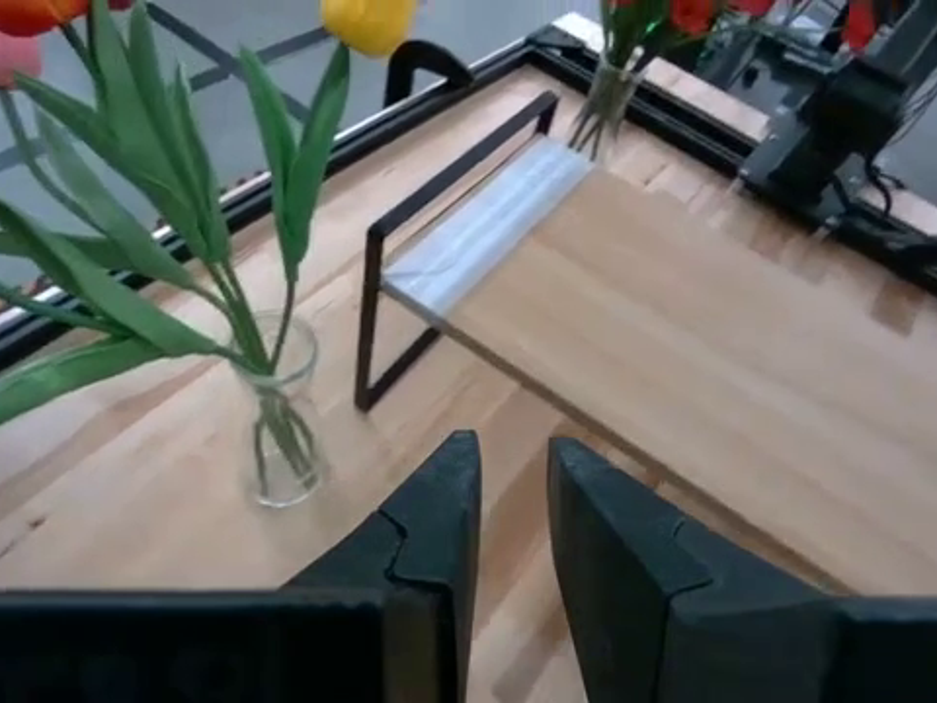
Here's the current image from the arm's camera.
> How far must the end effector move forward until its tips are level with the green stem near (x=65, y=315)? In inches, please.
4.9 inches
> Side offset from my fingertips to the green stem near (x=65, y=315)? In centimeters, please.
left 15.6 centimeters
